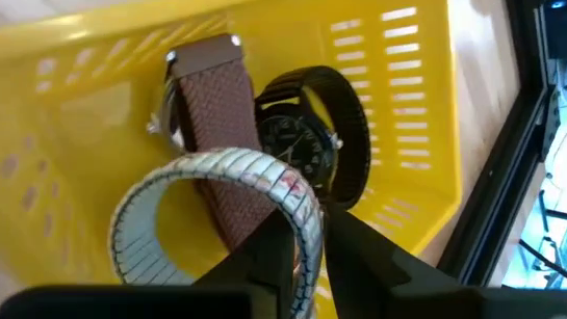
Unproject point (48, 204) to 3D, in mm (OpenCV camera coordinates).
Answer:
(-73, 14, 103)

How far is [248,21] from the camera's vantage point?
12.9 cm

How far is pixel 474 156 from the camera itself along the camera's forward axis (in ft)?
1.01

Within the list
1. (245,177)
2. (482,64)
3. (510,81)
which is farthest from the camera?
(510,81)

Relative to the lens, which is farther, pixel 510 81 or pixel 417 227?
pixel 510 81

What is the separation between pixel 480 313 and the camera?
36 mm

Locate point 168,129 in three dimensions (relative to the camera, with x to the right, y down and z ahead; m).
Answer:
(-0.036, -0.010, 0.106)

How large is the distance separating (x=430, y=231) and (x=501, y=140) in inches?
9.72

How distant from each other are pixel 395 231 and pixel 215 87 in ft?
0.34

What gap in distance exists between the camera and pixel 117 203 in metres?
0.12

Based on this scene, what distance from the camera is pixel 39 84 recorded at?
3.75 inches

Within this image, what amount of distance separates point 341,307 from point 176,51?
0.08m

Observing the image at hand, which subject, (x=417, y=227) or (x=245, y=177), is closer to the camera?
(x=245, y=177)

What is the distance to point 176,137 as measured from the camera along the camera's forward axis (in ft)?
0.35

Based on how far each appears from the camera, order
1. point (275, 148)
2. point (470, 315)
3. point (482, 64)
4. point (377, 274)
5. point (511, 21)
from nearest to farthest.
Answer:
point (470, 315)
point (377, 274)
point (275, 148)
point (482, 64)
point (511, 21)

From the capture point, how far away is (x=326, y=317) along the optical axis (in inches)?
5.06

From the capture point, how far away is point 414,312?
0.164 ft

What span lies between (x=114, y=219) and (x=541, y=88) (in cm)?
41.4

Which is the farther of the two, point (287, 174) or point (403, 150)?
point (403, 150)

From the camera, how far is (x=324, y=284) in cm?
13.8

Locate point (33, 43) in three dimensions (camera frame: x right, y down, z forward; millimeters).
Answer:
(-38, -18, 51)

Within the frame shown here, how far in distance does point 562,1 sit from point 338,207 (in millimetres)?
3552

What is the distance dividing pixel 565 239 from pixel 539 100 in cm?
448.9
